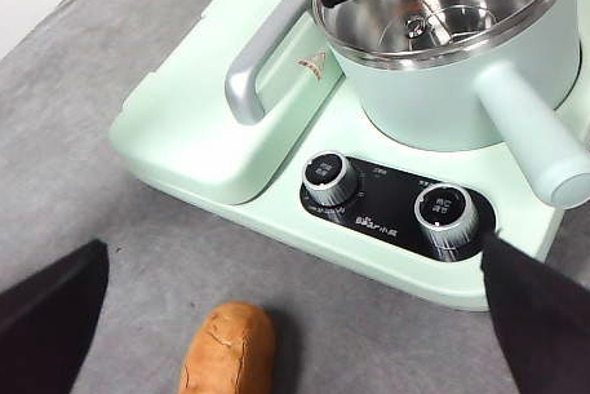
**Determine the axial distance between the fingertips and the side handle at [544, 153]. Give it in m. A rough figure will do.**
0.15 metres.

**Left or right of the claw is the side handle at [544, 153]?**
Right.

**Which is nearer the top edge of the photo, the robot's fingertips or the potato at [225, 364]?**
The robot's fingertips.

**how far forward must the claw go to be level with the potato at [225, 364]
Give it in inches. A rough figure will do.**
7 inches.

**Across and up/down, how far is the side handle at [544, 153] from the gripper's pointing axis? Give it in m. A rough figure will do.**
Right 0.12 metres, down 0.04 metres.

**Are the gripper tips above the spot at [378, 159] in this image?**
No.

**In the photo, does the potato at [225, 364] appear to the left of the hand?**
Yes.

